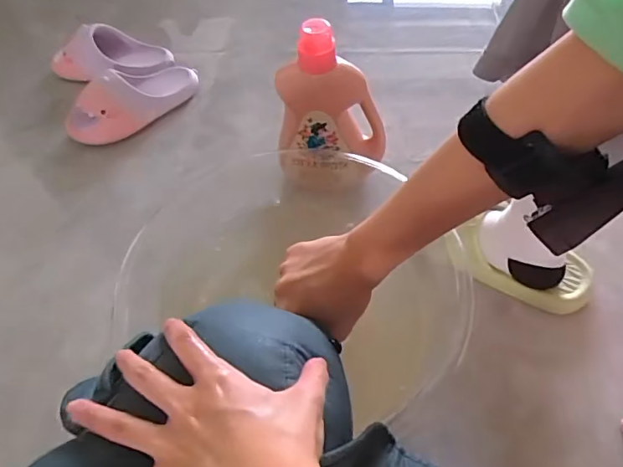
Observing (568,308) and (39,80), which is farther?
(39,80)

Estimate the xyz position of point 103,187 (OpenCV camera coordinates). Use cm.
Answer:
(-31.9, -7.0, 75.1)

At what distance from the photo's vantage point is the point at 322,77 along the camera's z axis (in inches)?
23.26

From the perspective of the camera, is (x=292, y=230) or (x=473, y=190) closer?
(x=473, y=190)

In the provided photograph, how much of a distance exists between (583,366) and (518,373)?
0.227 ft

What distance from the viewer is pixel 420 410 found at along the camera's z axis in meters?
0.515

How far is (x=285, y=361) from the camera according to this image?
292 millimetres

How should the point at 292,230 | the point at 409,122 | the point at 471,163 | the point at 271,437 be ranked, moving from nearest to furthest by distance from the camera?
the point at 271,437 → the point at 471,163 → the point at 292,230 → the point at 409,122

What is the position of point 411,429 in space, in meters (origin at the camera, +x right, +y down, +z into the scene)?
(0.103, 0.202, 0.504)

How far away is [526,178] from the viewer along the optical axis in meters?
0.270

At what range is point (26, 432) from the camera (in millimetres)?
555

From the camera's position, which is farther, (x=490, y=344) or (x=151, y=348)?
(x=490, y=344)

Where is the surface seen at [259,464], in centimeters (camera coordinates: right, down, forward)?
(-2.3, 10.2, 21.6)

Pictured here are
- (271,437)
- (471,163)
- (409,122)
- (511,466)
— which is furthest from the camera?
(409,122)

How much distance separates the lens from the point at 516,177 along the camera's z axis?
270mm

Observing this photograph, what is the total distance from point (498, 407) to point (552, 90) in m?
0.379

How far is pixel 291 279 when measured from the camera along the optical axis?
38.8 cm

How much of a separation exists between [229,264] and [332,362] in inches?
10.82

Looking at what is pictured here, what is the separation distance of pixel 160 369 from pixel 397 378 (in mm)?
319

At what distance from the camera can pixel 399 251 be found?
13.68 inches

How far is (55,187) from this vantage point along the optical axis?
29.91 inches

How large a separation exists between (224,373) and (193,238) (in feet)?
1.141

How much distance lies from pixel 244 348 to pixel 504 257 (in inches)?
14.59
